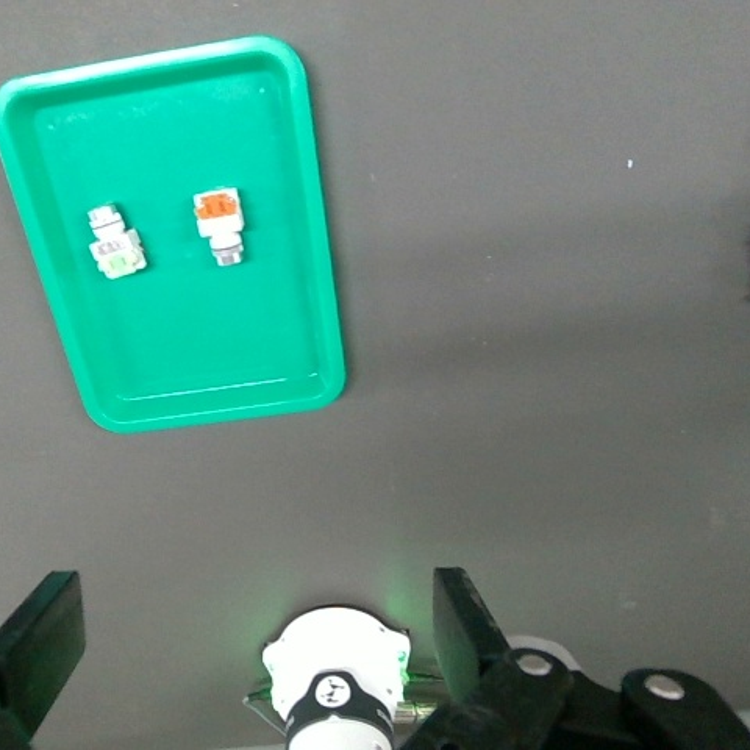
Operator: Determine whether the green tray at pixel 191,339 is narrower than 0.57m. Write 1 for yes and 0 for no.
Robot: 1
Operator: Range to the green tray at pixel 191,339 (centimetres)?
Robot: 61.0
